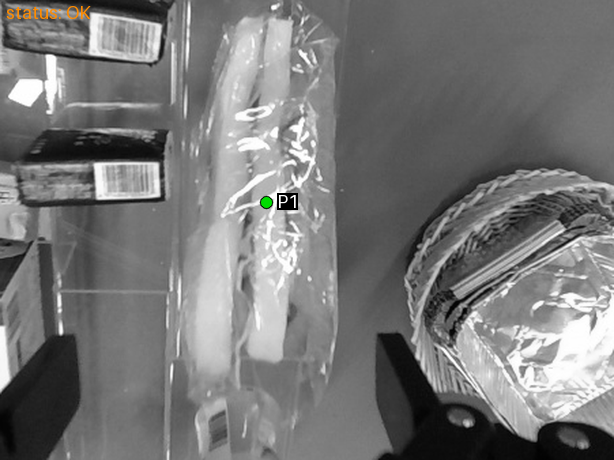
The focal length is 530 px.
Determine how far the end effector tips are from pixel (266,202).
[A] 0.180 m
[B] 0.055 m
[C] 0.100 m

B

